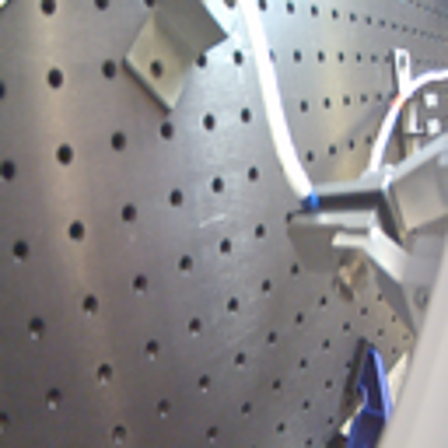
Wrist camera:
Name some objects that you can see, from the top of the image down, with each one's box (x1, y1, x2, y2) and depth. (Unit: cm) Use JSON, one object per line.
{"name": "metal angle bracket", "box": [126, 0, 228, 108], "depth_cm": 16.6}
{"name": "slotted metal bracket", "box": [392, 49, 424, 158], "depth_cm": 30.6}
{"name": "blue plastic part", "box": [346, 346, 392, 448], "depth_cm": 26.0}

